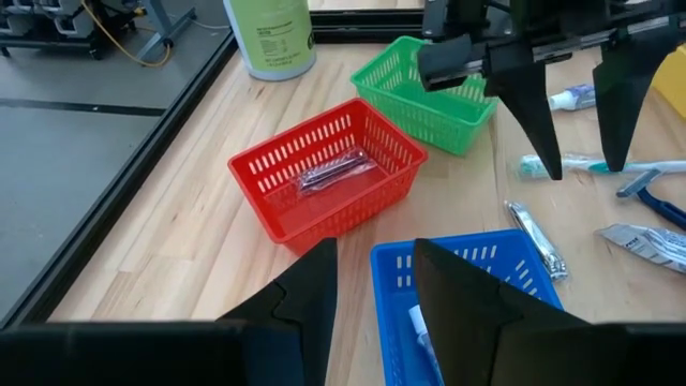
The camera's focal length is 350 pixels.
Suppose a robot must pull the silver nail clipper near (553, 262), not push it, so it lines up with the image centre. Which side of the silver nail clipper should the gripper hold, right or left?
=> left
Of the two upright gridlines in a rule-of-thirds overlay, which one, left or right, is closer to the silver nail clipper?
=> right
